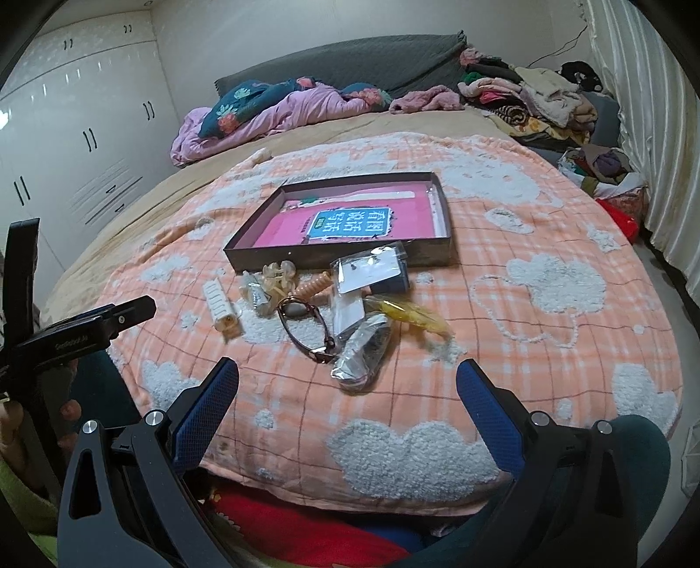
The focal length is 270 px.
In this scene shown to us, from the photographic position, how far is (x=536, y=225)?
13.04 inches

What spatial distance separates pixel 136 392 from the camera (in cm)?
26.4

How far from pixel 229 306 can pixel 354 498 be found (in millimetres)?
246

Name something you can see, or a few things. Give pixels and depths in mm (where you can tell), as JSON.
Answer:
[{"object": "shallow dark box", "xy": [306, 257], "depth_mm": 331}, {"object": "white hair clip", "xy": [220, 302], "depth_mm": 293}, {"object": "brown bracelet", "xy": [306, 328]}, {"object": "earring card", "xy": [370, 269], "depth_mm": 274}, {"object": "spiral hair tie", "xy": [313, 283]}]

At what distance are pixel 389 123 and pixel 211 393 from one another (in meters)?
1.26

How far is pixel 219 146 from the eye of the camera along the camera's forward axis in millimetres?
1395

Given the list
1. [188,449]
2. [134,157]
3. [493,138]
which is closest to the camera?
[188,449]

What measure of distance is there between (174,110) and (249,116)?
5.641 ft

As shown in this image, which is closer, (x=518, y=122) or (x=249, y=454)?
(x=249, y=454)

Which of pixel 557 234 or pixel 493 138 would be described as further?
pixel 493 138

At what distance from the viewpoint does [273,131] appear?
1.42 meters

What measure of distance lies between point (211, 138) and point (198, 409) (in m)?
1.82

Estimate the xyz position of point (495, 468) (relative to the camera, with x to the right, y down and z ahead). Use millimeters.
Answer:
(123, 152, 160)

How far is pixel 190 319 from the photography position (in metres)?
0.32

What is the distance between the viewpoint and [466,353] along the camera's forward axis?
8.74 inches

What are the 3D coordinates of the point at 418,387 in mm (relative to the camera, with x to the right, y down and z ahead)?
(60, 86, 214)

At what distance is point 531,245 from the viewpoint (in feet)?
0.99

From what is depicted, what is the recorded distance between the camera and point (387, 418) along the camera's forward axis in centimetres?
20.5
